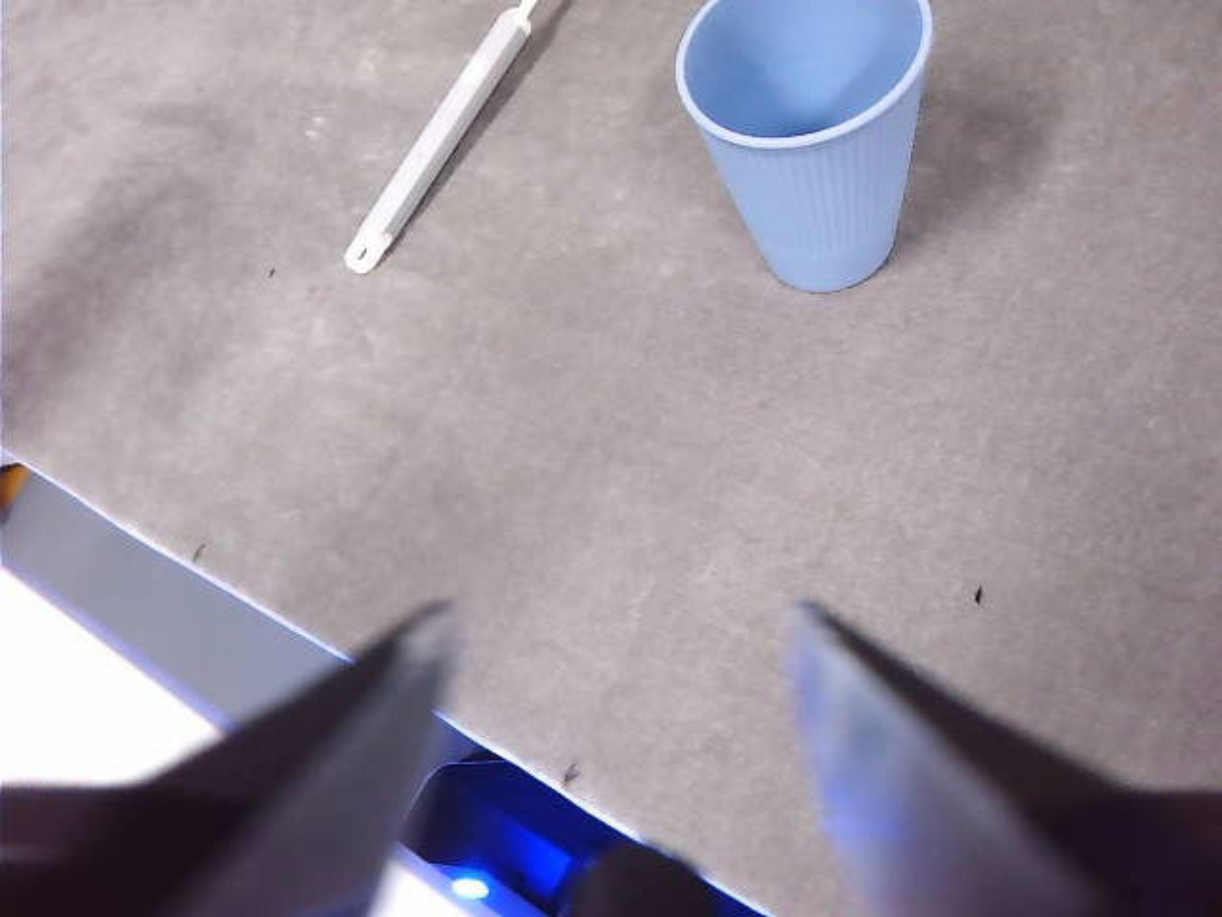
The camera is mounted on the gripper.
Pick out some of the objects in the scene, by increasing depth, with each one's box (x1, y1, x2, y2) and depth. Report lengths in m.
blue plastic cup: [676, 0, 932, 292]; 0.348 m
white plastic utensil: [344, 0, 538, 273]; 0.452 m

